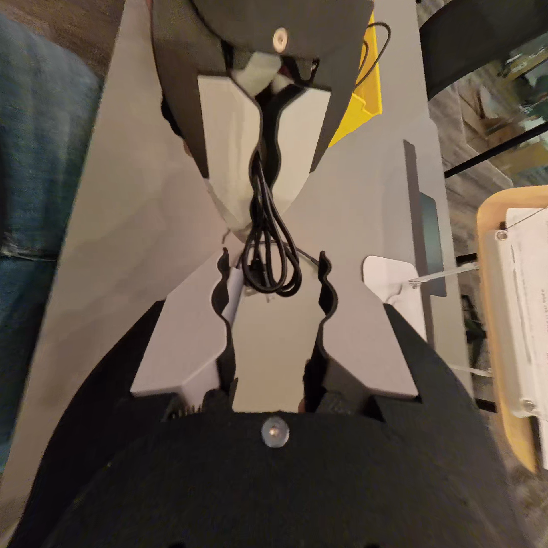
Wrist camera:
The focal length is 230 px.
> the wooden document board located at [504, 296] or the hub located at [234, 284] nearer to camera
hub
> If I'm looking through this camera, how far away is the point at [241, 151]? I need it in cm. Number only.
11.5
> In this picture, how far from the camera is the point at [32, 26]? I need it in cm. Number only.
82.7
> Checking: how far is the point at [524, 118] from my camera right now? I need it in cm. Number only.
277.3
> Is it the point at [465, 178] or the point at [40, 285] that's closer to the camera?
point at [40, 285]
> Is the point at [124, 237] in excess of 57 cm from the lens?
No.
